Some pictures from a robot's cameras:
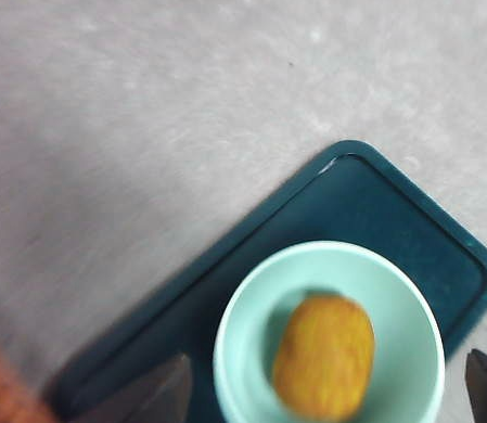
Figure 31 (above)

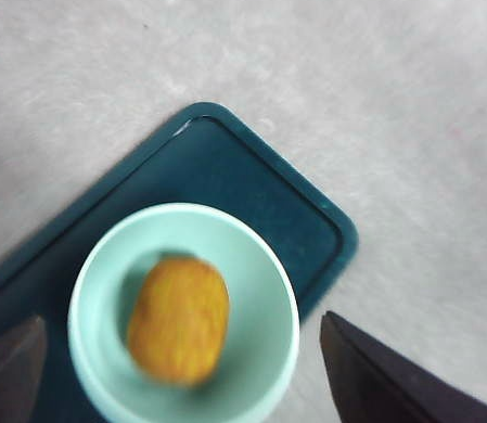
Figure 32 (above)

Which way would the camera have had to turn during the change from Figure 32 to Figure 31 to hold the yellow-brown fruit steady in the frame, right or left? right
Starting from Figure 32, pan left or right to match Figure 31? left
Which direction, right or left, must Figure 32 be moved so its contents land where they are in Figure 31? right
